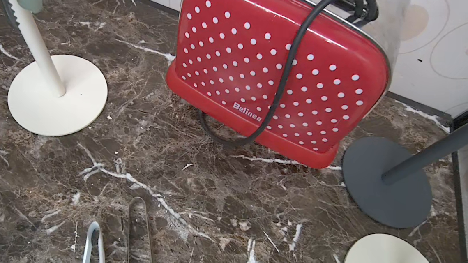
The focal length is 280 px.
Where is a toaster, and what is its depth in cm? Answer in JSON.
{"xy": [295, 100], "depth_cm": 32.6}
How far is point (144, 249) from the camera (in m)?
0.339
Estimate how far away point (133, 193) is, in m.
0.368
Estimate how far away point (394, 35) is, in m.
0.276
